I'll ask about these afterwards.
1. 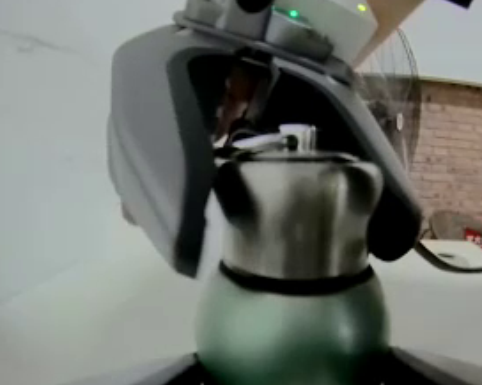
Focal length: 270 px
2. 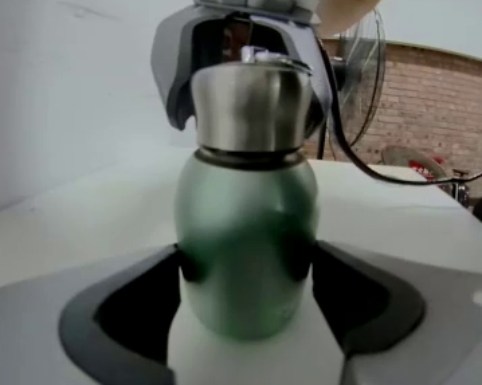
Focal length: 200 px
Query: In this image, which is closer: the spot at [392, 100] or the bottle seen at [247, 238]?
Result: The bottle seen at [247, 238].
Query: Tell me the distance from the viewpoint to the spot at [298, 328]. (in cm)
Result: 11.9 centimeters.
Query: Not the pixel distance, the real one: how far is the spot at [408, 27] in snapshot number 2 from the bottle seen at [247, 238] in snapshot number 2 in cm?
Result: 190.7 centimeters.
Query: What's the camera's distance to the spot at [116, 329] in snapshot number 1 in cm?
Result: 21.5 centimeters.
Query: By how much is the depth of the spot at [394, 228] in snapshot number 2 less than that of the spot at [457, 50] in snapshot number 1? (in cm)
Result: 99.1 centimeters.
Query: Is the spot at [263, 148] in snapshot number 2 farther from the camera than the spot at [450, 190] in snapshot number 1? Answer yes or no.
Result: No.
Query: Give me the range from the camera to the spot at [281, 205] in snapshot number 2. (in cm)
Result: 8.9 centimeters.
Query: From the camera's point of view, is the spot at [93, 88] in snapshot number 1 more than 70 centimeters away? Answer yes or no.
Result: No.
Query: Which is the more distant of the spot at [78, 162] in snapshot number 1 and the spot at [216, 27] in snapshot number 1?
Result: The spot at [78, 162] in snapshot number 1.
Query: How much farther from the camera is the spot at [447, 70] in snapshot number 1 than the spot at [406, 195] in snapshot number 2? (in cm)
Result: 95.3 centimeters.
